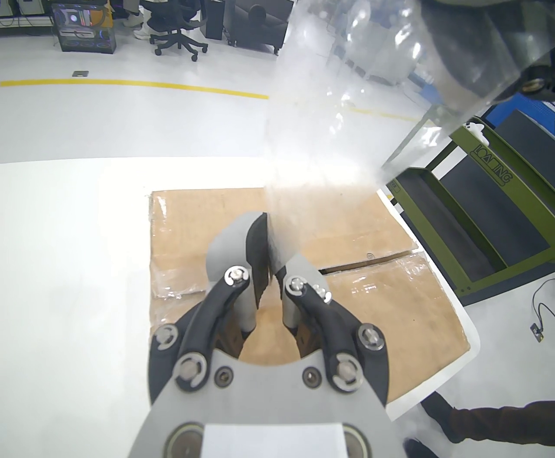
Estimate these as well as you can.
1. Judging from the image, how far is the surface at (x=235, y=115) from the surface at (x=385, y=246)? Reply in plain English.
Between the surface at (x=235, y=115) and the surface at (x=385, y=246), the distance is 1959 millimeters.
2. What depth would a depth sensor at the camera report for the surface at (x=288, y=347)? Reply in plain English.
In this image, the depth of the surface at (x=288, y=347) is roughly 166 millimeters.
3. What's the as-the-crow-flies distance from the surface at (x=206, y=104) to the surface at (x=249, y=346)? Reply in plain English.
The surface at (x=249, y=346) lies at a distance from the surface at (x=206, y=104) of about 2139 millimeters.
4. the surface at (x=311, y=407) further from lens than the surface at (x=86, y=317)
no
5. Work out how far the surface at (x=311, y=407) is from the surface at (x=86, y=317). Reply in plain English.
Taking depth into account, the surface at (x=311, y=407) and the surface at (x=86, y=317) are 349 millimeters apart.
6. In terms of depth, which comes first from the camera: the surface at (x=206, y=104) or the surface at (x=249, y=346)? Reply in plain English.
Looking at the surface at (x=206, y=104) and the surface at (x=249, y=346), the camera sits closer to the surface at (x=249, y=346).
